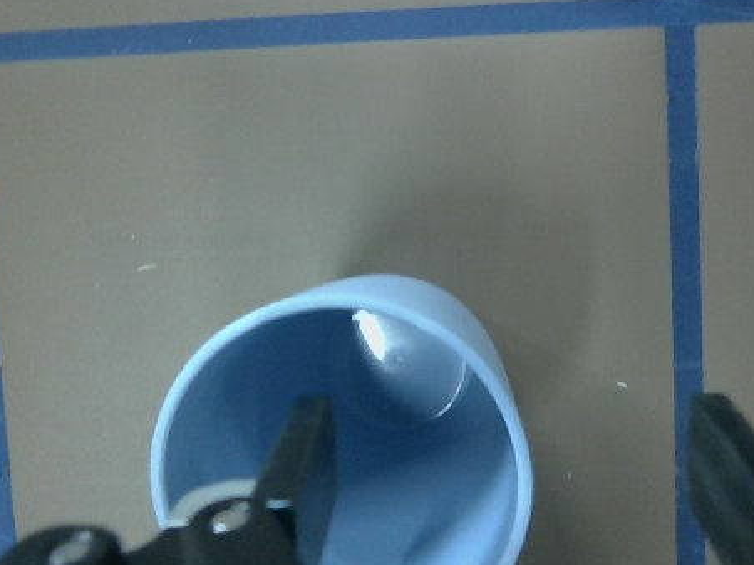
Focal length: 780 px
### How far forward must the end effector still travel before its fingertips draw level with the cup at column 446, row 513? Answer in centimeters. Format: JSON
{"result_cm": 3.7}

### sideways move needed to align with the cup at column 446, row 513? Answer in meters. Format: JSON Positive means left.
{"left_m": 0.014}

